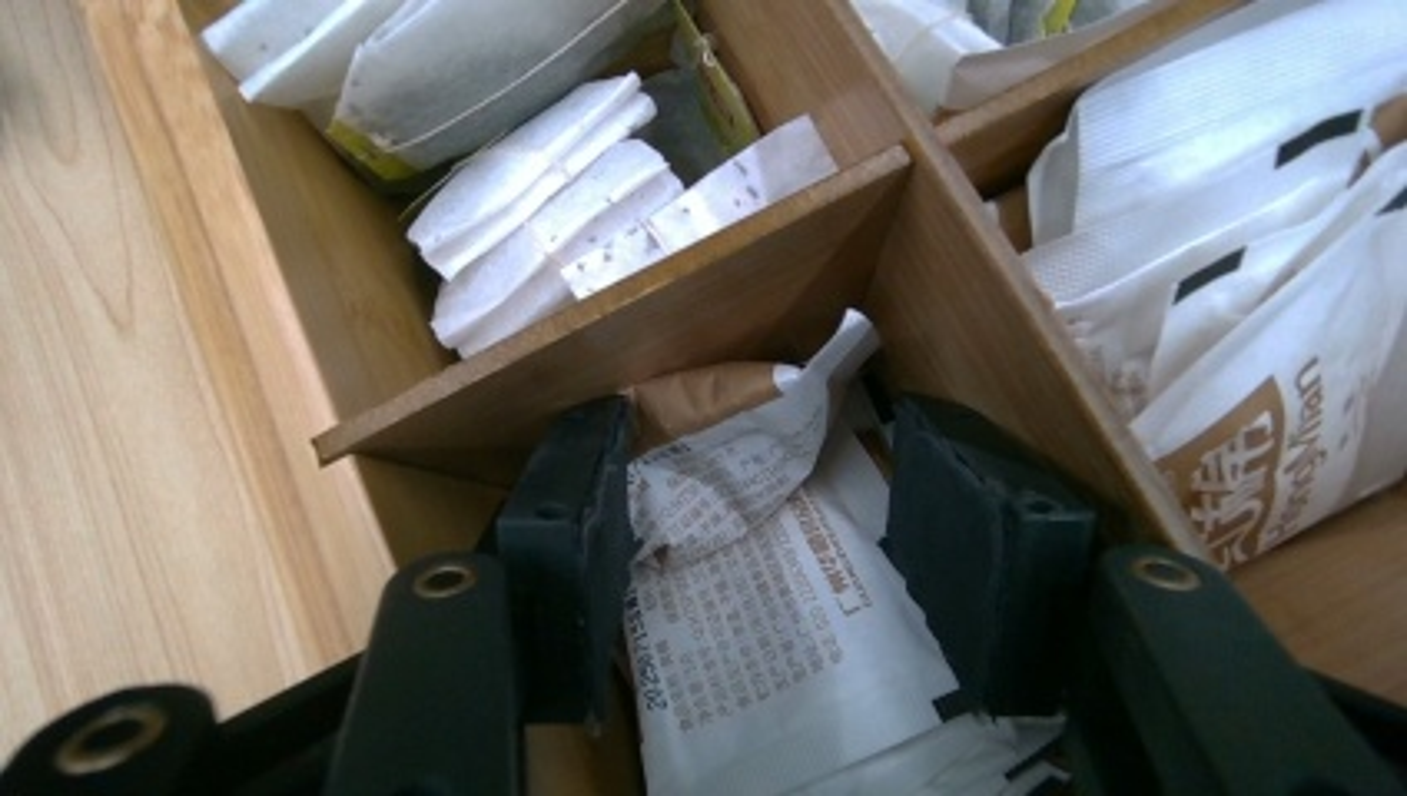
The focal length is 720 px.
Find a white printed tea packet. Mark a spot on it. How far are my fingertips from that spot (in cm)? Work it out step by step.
Where the fingertips would meet: pixel (759, 440), depth ≈ 11.2 cm
White printed tea packet: pixel (784, 164), depth ≈ 9.6 cm
Forward = object depth - fingertip depth = 9.6 - 11.2 = -1.6 cm
Right of the fingertips ≈ 0.2 cm
Down from the fingertips ≈ -3.8 cm
Distance = √(forward² + right² + down²) = √((-1.6)² + 0.2² + (-3.8)²) = 4.1 cm
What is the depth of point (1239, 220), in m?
0.082
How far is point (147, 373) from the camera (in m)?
0.164
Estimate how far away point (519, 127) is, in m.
0.114
